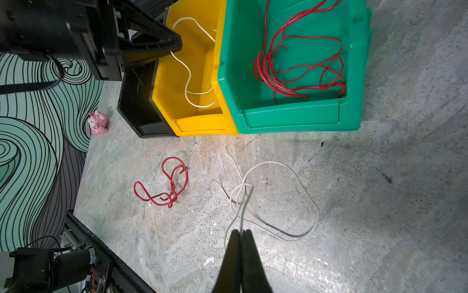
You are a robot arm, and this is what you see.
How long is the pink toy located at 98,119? 6.7 centimeters
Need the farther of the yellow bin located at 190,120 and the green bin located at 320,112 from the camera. the yellow bin
